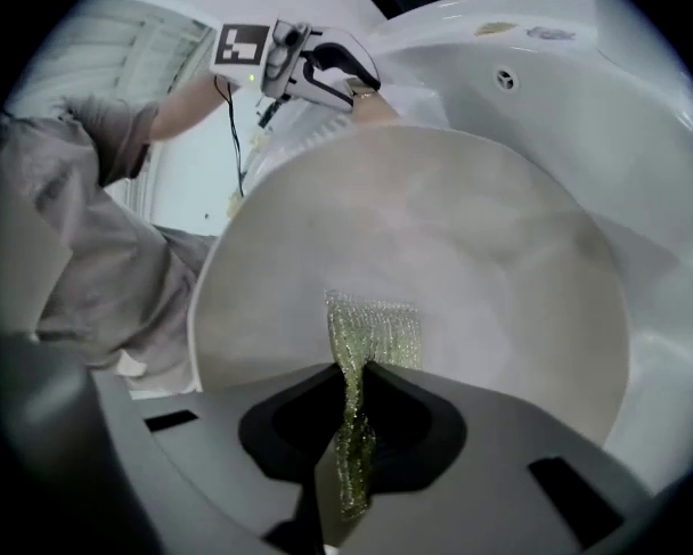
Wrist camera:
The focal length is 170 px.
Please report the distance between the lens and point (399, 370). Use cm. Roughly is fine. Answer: 9 centimeters
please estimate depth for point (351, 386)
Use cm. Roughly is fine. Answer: 9 centimeters
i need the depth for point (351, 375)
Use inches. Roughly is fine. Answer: 4 inches
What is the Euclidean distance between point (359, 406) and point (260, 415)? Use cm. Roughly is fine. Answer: 6 centimeters
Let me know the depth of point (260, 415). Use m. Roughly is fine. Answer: 0.05 meters
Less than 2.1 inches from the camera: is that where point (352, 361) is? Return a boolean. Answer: false
